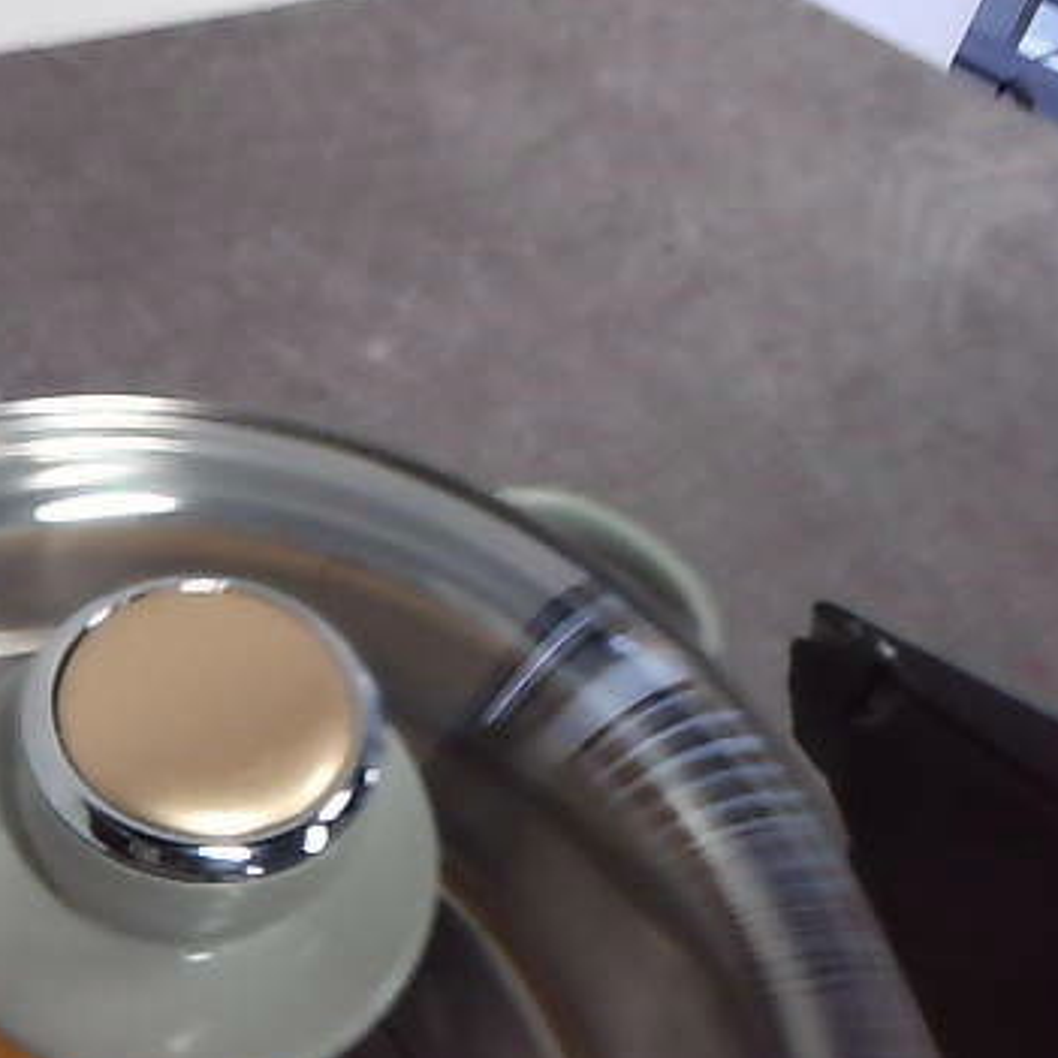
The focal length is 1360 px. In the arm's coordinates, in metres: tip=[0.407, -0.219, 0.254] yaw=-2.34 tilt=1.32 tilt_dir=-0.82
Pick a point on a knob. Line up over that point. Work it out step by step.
Knob: at (179, 836)
Spot straight below the gripper: (259, 1027)
Offset right in the image: about -0.013 m
Offset up in the image: about 0.010 m
Image right, in the arm's axes = (cos(yaw), sin(yaw)) = (cos(-2.34), sin(-2.34)) = (-0.696, -0.718)
Image up, in the arm's axes = (-sin(yaw), cos(yaw)) = (0.718, -0.696)
Move = offset right * image right + offset up * image up = -0.013 * (-0.696, -0.718) + 0.010 * (0.718, -0.696) = (0.016, 0.002) m
Target = tip + move = (0.407, -0.219) + (0.016, 0.002) = (0.423, -0.217) m
Distance to move = sqrt(0.016^2 + 0.002^2) = 0.016 m
Lined up before moving (within 0.02 m)? 0.016 < 0.02, so yes
